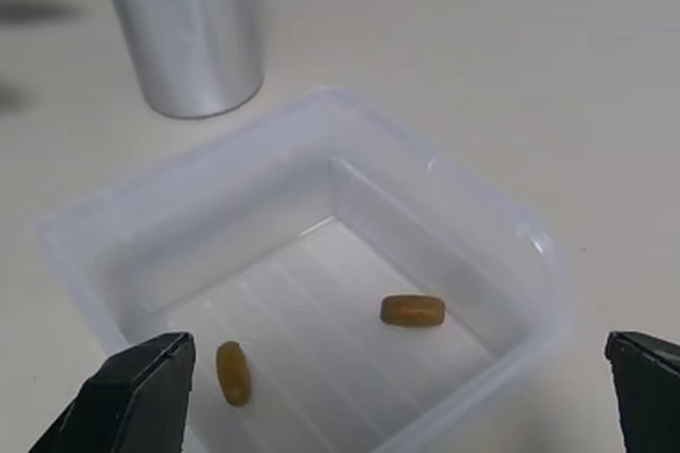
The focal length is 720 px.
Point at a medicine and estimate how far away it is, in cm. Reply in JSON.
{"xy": [414, 310], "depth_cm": 20.6}
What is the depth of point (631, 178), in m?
0.246
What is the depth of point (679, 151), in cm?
25.4
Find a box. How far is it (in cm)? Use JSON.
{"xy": [102, 234], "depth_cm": 20.3}
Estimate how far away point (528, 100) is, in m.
0.287
